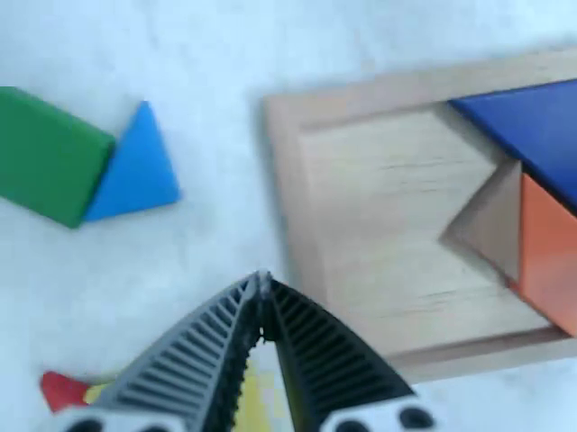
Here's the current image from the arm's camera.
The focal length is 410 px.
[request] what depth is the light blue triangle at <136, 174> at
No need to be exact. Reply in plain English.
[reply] Its depth is about 5 inches.
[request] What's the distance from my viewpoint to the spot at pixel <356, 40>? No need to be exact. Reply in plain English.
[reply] 5 inches, roughly.
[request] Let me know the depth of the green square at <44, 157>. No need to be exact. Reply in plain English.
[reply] 5 inches or so.
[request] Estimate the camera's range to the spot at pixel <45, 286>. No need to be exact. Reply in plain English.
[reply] 6 inches or so.
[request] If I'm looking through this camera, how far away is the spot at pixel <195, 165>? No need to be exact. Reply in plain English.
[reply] Roughly 6 inches.
